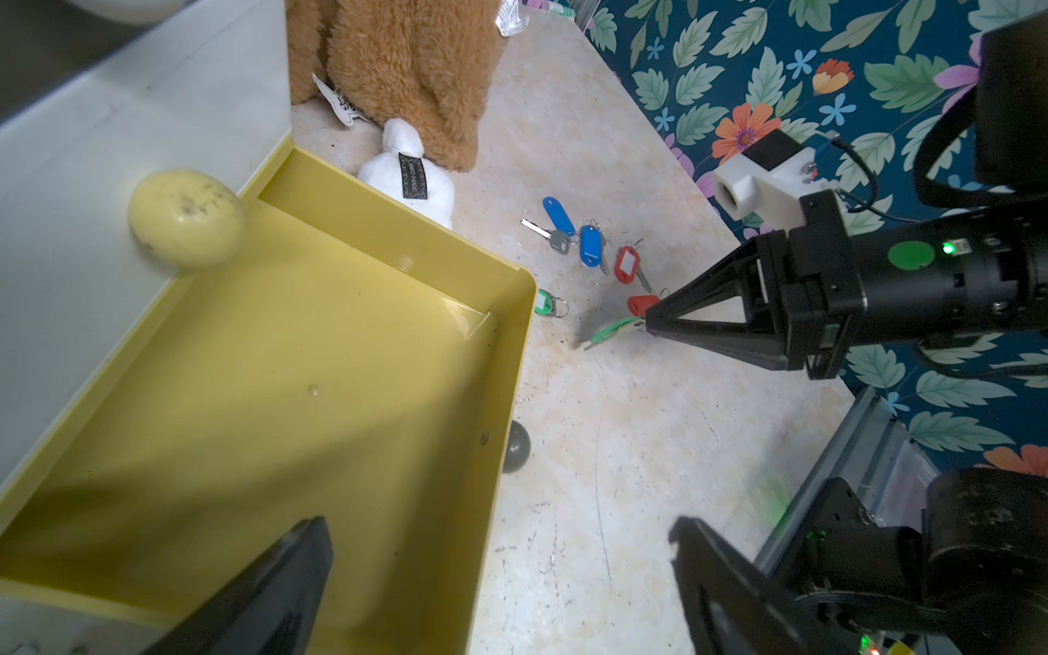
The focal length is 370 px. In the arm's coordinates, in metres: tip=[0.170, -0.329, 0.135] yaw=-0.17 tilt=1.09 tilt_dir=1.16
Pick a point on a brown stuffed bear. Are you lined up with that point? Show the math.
Brown stuffed bear: pixel (412, 53)
Where the gripper would land, going straight down: (409, 558)
Error right in the picture ~ -0.055 m
Error up in the picture ~ 0.290 m
Picture right, in the arm's axes = (cos(yaw), sin(yaw)) = (cos(-0.17), sin(-0.17)) = (0.986, -0.169)
Picture up, in the arm's axes = (-sin(yaw), cos(yaw)) = (0.169, 0.986)
Move = error right * picture right + error up * picture up = -0.055 * (0.986, -0.169) + 0.290 * (0.169, 0.986) = (-0.005, 0.295) m
Goal = tip + move = (0.170, -0.329) + (-0.005, 0.295) = (0.165, -0.034) m
Distance to move = sqrt((-0.005)**2 + 0.295**2) = 0.295 m
Lined up (within 0.02 m)? 0.295 >= 0.02, so no
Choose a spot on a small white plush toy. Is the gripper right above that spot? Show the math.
Small white plush toy: pixel (405, 176)
Where the gripper would land, going straight down: (409, 558)
Error right in the picture ~ -0.042 m
Error up in the picture ~ 0.213 m
Picture right, in the arm's axes = (cos(yaw), sin(yaw)) = (cos(-0.17), sin(-0.17)) = (0.986, -0.169)
Picture up, in the arm's axes = (-sin(yaw), cos(yaw)) = (0.169, 0.986)
Move = error right * picture right + error up * picture up = -0.042 * (0.986, -0.169) + 0.213 * (0.169, 0.986) = (-0.005, 0.217) m
Goal = tip + move = (0.170, -0.329) + (-0.005, 0.217) = (0.165, -0.112) m
Distance to move = sqrt((-0.005)**2 + 0.217**2) = 0.217 m
Lined up (within 0.02 m)? 0.217 >= 0.02, so no
